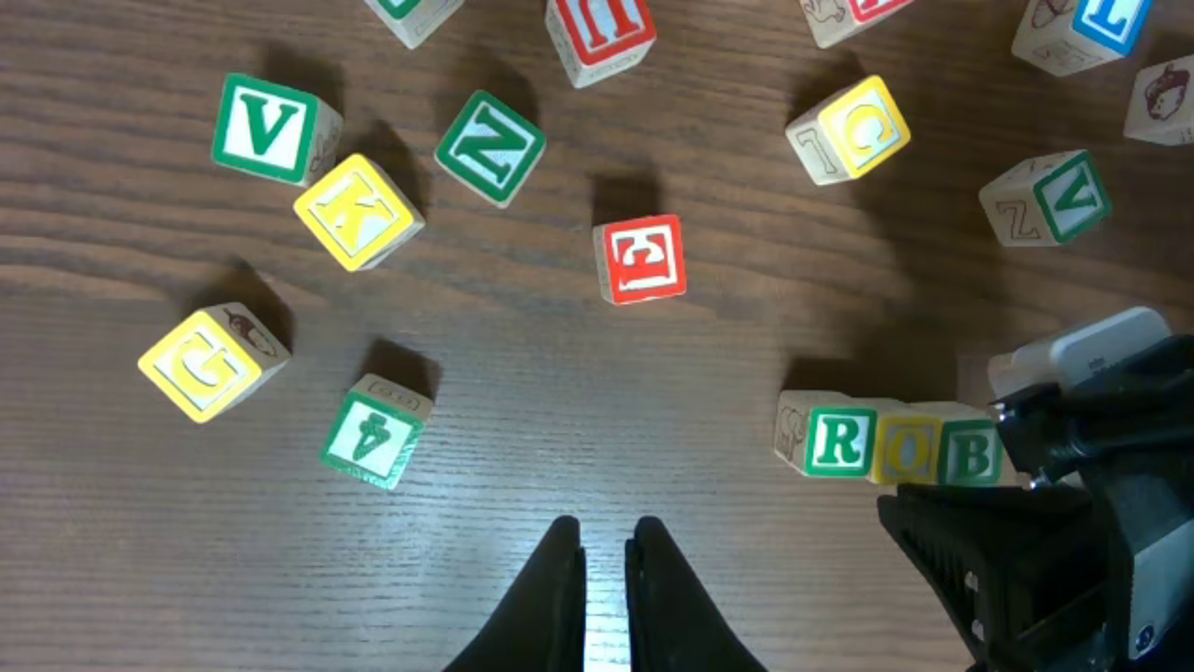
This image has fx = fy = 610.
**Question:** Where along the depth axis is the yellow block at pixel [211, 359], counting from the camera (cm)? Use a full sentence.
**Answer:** Seen from the camera, the yellow block at pixel [211, 359] lies at a depth of 20.9 centimetres.

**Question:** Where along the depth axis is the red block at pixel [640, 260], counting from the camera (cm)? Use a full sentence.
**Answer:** Seen from the camera, the red block at pixel [640, 260] lies at a depth of 22.7 centimetres.

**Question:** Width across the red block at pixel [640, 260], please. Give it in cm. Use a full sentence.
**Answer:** The breadth of the red block at pixel [640, 260] is about 3.2 centimetres.

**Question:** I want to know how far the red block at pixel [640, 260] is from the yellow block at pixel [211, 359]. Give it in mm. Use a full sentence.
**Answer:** As the crow flies, the red block at pixel [640, 260] to the yellow block at pixel [211, 359] is 156 millimetres.

